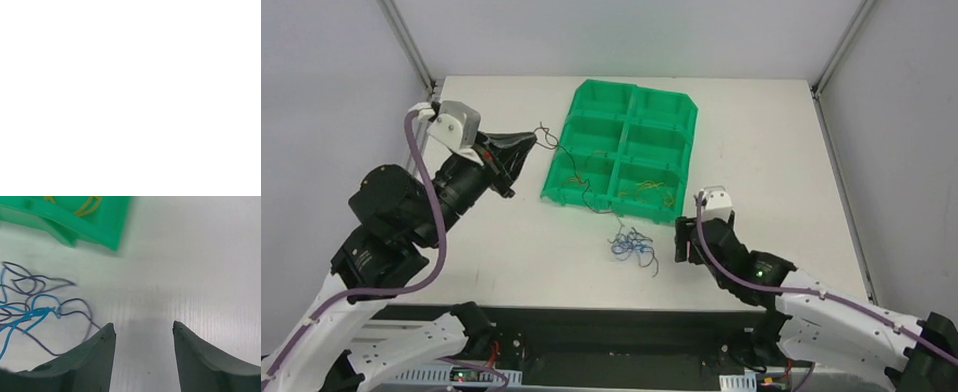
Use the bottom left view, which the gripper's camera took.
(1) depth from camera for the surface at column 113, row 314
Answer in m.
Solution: 0.210 m
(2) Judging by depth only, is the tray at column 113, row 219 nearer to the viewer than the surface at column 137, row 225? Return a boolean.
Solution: True
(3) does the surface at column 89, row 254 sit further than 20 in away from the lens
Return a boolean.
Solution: False
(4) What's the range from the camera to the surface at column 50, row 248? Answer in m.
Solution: 0.226 m
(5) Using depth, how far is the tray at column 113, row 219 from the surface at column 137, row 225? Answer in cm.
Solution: 4.1 cm
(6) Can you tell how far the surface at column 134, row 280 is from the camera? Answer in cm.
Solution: 21.2 cm
